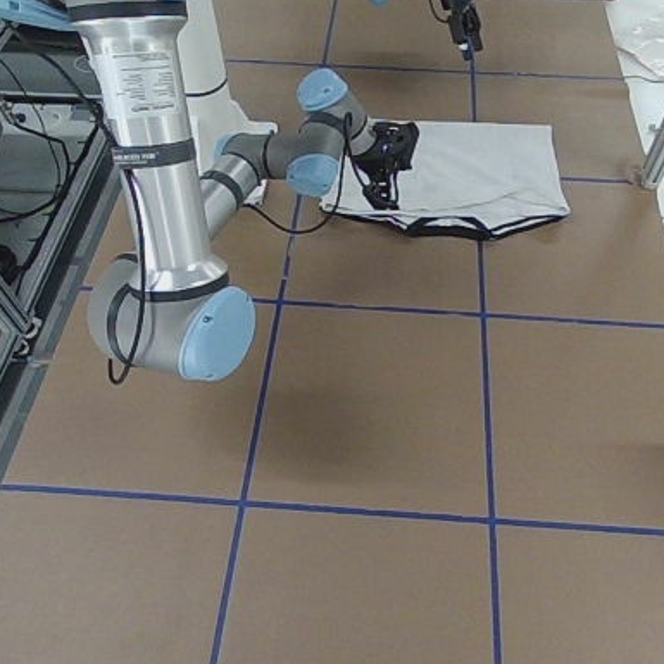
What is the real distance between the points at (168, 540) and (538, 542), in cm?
57.6
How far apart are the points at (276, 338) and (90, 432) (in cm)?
36.1
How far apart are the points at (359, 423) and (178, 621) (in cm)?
41.0
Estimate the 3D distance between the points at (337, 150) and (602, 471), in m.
0.684
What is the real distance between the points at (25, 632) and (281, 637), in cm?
37.0
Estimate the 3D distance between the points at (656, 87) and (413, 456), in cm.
141.1
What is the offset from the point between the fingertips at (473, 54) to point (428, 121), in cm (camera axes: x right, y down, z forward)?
-9.7, 13.2, 7.6
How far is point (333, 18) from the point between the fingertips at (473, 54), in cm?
56.8
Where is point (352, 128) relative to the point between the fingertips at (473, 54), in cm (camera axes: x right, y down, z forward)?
-27.3, 30.0, -41.3
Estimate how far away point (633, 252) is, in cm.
133.6
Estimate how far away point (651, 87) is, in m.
1.840
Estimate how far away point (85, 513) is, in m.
1.010
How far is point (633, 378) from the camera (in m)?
1.158
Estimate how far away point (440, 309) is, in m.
1.246
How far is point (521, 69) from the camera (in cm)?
171.2
